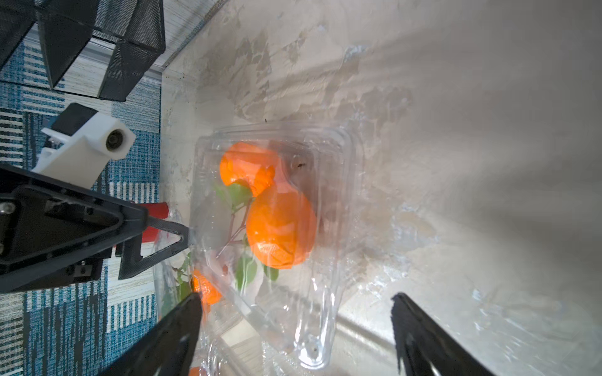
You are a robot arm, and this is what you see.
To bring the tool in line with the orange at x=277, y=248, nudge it left.
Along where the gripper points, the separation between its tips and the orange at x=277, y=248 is 7 cm.
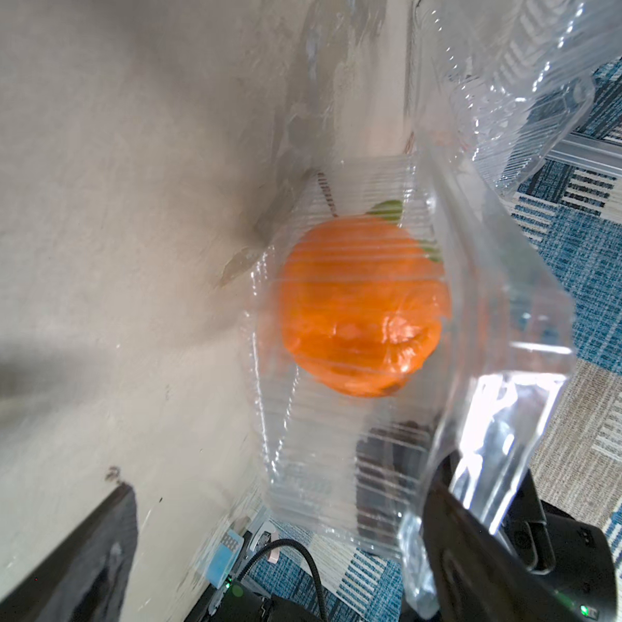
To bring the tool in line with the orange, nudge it right.
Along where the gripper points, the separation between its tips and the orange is 4 cm.
